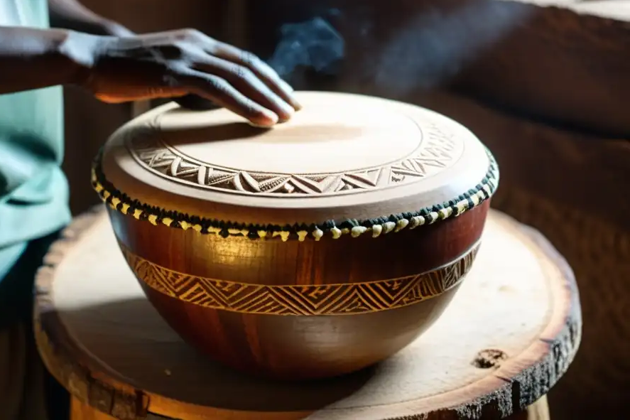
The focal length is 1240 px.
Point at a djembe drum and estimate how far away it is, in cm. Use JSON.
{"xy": [299, 227], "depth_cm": 105.6}
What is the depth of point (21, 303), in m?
1.415
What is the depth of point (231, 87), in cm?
122.3
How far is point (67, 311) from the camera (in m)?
1.314
